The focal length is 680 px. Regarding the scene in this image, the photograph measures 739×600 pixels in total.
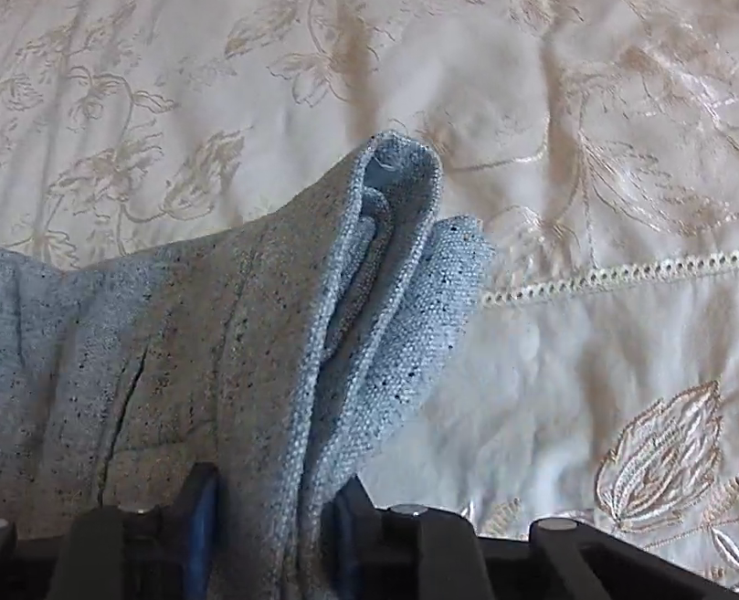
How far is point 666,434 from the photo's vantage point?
7.77 inches

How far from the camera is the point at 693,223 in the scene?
0.233m

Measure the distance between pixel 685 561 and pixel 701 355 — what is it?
0.067m

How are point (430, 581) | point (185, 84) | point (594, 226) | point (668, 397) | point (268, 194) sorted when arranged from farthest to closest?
point (185, 84) > point (268, 194) > point (594, 226) > point (668, 397) > point (430, 581)

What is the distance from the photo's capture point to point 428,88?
0.317 m

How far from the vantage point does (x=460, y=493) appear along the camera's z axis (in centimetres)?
21.4

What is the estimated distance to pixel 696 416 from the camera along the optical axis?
0.195m

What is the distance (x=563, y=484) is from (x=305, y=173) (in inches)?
7.41

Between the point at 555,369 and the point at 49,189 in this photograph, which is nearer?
the point at 555,369

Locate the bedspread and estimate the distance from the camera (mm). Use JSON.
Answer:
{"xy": [624, 36], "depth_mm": 288}

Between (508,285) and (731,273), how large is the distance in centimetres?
8.4

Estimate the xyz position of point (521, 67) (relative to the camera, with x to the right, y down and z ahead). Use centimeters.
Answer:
(7.4, -10.9, 30.2)

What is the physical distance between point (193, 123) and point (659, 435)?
30.5cm

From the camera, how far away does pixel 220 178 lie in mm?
342

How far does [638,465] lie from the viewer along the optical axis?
0.196 m

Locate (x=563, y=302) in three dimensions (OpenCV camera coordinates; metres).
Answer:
(0.070, 0.001, 0.237)

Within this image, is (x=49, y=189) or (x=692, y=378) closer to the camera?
(x=692, y=378)

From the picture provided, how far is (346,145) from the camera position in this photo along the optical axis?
0.318 m
